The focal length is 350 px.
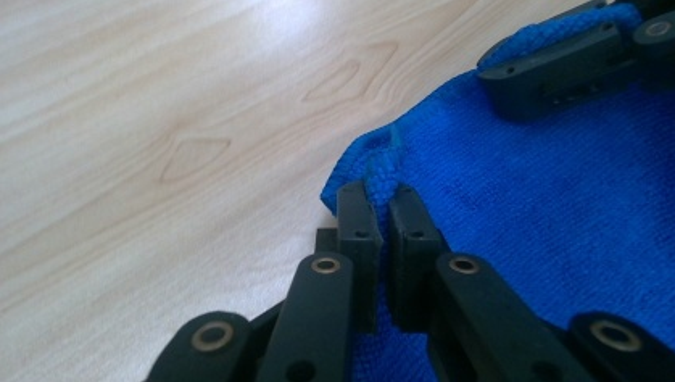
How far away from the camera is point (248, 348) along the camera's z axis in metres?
0.058

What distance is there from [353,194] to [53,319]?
0.107m

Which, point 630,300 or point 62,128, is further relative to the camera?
point 62,128

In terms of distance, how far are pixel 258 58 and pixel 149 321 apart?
0.396 feet

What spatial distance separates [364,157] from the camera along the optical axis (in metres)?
0.106

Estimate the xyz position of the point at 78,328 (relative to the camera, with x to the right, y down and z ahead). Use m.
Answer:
(-0.084, 0.044, 0.113)

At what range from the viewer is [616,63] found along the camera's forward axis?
0.105 metres

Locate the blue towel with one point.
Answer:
[519,197]

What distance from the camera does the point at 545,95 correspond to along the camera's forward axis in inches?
4.65

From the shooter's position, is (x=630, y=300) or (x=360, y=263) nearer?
(x=360, y=263)

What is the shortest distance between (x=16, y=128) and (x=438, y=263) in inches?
6.71

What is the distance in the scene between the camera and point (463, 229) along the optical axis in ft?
0.386

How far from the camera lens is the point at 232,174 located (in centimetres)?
14.0

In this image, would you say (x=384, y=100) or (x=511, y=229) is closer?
(x=511, y=229)

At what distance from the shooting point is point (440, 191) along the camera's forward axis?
4.60 inches

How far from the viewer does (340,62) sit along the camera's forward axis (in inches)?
6.70

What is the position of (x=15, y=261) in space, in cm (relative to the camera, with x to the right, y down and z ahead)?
(-11.1, 2.4, 11.9)

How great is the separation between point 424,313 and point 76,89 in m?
0.168
